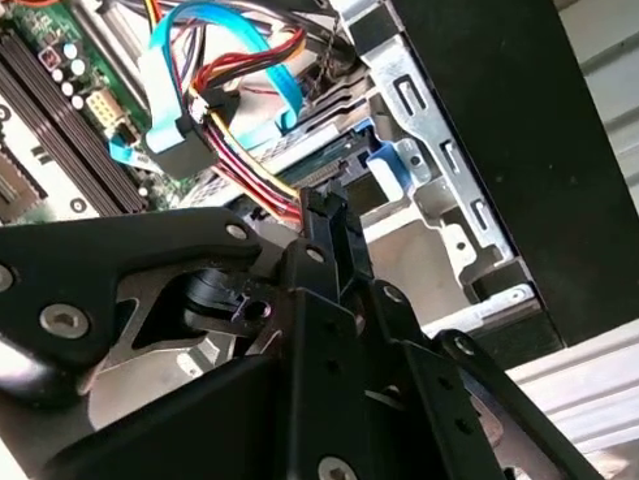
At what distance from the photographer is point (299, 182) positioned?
0.618 ft

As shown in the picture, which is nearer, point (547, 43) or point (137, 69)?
point (547, 43)

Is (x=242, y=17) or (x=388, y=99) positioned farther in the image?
(x=242, y=17)

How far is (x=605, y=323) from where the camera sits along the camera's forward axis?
0.583ft

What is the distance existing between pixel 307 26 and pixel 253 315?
0.169 meters

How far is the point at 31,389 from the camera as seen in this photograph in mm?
65

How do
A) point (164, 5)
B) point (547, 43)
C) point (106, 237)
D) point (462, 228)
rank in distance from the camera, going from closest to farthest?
1. point (106, 237)
2. point (547, 43)
3. point (462, 228)
4. point (164, 5)

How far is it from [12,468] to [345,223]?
0.352 ft

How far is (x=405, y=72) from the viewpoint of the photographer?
0.499ft

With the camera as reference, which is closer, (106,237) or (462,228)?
(106,237)

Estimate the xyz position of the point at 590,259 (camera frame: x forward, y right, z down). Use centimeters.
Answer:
(16.8, 8.6, 0.6)

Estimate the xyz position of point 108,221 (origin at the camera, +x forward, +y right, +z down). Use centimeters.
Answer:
(9.3, -3.9, -0.3)

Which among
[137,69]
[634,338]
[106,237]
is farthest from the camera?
[634,338]

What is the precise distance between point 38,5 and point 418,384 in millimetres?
314

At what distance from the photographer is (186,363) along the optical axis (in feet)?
0.705

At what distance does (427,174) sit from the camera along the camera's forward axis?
0.575 feet

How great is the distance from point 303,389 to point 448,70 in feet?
0.347

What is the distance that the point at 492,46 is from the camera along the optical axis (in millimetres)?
143

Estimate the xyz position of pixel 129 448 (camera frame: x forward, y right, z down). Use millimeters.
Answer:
(59, -23, 25)

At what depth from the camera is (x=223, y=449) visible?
0.218ft

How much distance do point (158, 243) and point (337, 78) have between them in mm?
209

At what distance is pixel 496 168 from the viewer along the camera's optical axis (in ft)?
0.516

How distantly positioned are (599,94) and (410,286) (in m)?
0.174
